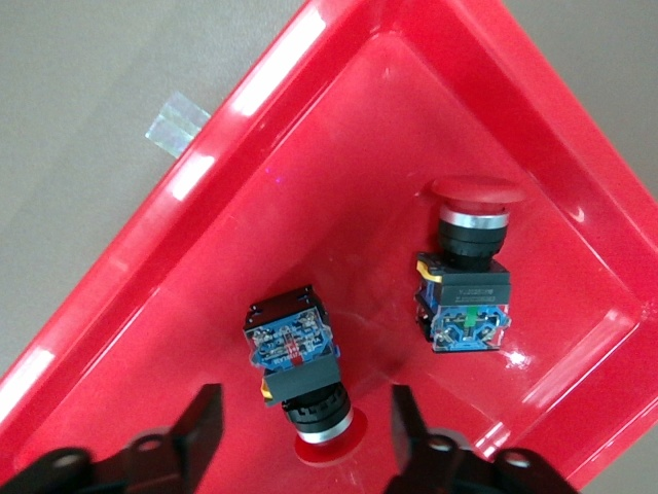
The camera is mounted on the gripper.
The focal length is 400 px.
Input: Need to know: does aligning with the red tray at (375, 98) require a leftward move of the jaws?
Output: nope
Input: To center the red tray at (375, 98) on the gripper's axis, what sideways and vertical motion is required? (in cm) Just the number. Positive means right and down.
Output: (2.9, -12.8)
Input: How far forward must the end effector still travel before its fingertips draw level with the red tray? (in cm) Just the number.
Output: 2.1
